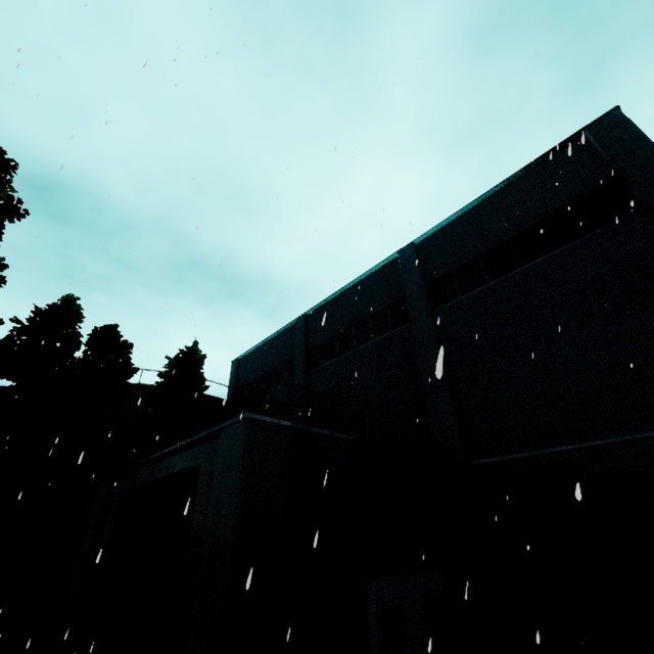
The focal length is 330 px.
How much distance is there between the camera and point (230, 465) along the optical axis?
5453mm

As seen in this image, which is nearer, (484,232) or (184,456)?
(184,456)

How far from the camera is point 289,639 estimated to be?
4816 mm

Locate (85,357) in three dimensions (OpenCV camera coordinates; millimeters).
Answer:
(-11069, 1381, 14977)

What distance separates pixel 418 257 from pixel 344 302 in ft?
15.9

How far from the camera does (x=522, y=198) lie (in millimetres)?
12492

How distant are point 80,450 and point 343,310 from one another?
42.6 ft

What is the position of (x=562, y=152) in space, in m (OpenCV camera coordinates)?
(8.62, -6.38, 11.97)

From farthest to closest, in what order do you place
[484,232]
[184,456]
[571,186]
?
1. [484,232]
2. [571,186]
3. [184,456]

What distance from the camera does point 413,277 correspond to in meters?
14.9

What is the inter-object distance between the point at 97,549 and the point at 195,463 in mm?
5920

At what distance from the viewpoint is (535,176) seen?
12.4m

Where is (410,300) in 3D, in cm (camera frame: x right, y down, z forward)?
(370, -116, 1452)

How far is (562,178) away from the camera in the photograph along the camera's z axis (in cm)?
1162

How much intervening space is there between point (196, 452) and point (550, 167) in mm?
14936

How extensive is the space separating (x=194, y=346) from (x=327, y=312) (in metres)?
7.49

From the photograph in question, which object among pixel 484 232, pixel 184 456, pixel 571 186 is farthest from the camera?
pixel 484 232

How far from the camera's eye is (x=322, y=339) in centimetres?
1858

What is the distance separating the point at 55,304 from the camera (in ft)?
51.8

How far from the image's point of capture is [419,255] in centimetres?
1538

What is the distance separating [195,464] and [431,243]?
1306 centimetres
